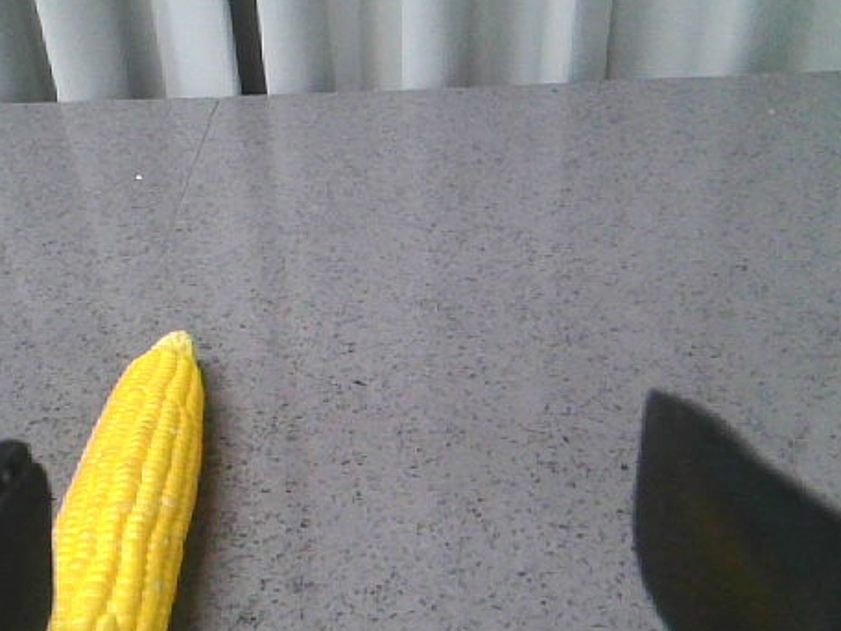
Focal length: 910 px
Question: As a diptych made by cutting this image in two, which panel shows the corn, right or left?
Answer: left

Question: After spinning the image half a turn, is the corn on the right-hand side?
Answer: yes

